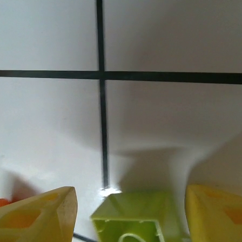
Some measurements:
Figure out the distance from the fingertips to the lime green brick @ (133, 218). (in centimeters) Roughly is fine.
2

